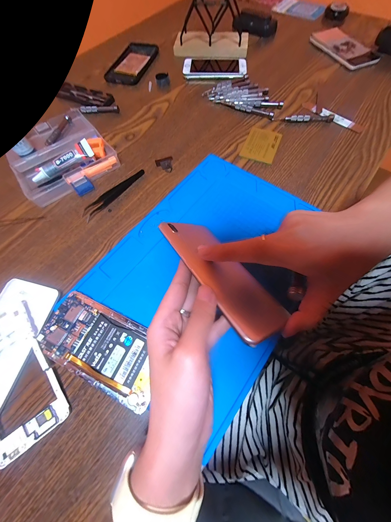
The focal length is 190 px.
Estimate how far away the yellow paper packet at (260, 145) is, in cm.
32.7
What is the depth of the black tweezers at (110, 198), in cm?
29.7
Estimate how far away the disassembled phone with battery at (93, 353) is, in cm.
21.1
